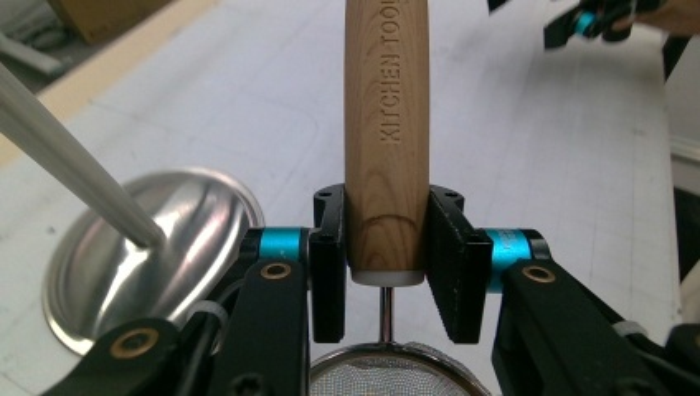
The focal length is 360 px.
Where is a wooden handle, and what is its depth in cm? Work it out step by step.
Position in the image: (387, 73)
Edge pixels: (345, 143), (428, 143)
Apparent span = 428 - 345 = 83 px
Real span ≈ 2.1 cm
Depth = focal length × real span / apparent span = 360 × 2.1 / 83 = 9.1 cm
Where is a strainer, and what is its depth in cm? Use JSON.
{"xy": [385, 367], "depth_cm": 9.3}
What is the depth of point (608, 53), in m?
0.374
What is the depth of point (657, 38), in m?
0.385
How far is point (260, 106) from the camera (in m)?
0.338
